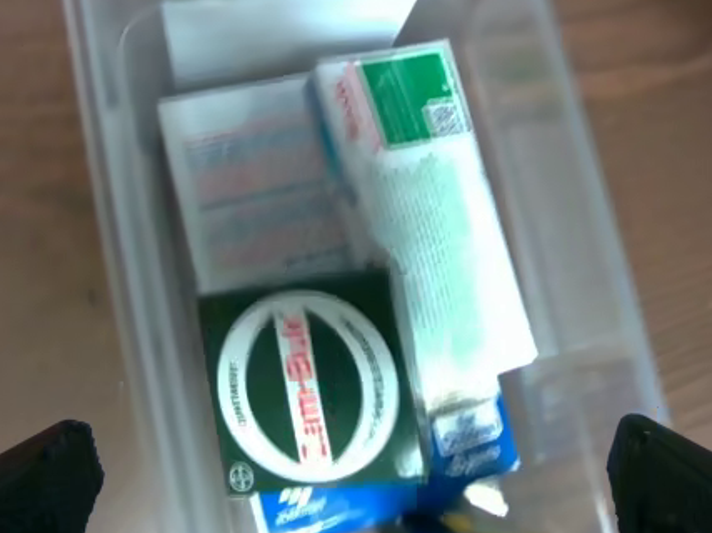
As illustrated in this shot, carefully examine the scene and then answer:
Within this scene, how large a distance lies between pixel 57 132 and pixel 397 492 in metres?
0.191

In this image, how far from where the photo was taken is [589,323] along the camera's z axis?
0.260m

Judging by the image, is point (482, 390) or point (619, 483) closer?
point (619, 483)

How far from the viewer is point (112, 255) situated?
0.213 m

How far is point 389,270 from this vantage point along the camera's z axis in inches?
7.03

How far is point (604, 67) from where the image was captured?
0.281 metres

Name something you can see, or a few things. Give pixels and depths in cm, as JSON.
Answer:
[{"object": "blue box", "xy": [462, 440], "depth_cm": 19.4}, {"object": "pale printed box", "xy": [245, 190], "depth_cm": 18.8}]

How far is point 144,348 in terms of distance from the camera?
21.2 centimetres

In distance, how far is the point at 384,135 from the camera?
0.185 meters

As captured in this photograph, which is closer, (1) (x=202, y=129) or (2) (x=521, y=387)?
(1) (x=202, y=129)

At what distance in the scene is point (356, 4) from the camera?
186 millimetres

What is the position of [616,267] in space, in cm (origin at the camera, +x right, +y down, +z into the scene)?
(12.7, 0.0, 26.8)

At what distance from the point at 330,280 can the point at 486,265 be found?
0.183 ft

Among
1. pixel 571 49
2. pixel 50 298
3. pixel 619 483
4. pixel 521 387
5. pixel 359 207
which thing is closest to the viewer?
pixel 619 483

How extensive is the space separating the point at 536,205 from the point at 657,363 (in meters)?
0.098

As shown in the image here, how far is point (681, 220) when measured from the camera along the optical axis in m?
0.280

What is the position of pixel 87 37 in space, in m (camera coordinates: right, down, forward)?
(-0.113, -0.096, 0.220)

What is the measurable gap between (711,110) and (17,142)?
33.9 centimetres
